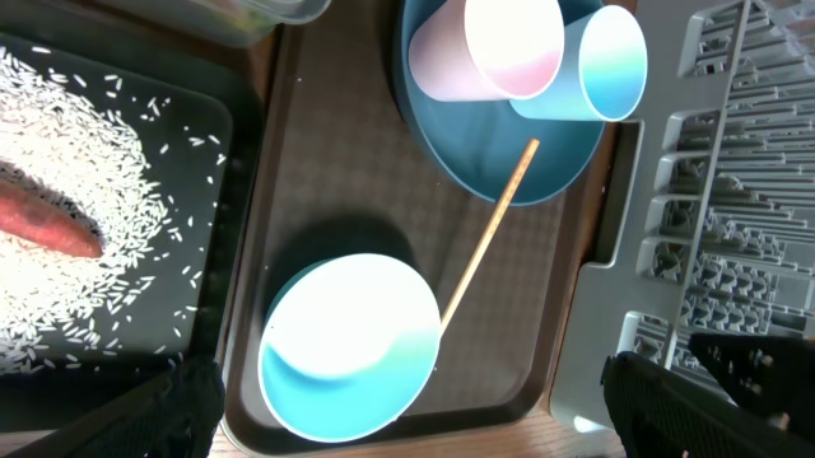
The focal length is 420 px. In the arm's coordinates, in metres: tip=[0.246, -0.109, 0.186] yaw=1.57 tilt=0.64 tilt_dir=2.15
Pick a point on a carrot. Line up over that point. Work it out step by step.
Carrot: at (35, 222)
Where the gripper would land: (249, 252)
Gap right in the image ≈ -0.096 m
Gap up in the image ≈ 0.024 m
Image right, in the arm's axes = (cos(yaw), sin(yaw)) = (cos(1.57), sin(1.57)) = (0.001, 1.000)
Image up, in the arm's axes = (-sin(yaw), cos(yaw)) = (-1.000, 0.001)
Move = gap right * image right + gap up * image up = -0.096 * (0.001, 1.000) + 0.024 * (-1.000, 0.001) = (-0.024, -0.096) m
Target = tip + move = (0.246, -0.109) + (-0.024, -0.096) = (0.222, -0.205) m
Length of the move = sqrt((-0.024)^2 + (-0.096)^2) = 0.099 m
Lined up before the move (within 0.02 m)? 0.099 >= 0.02, so no
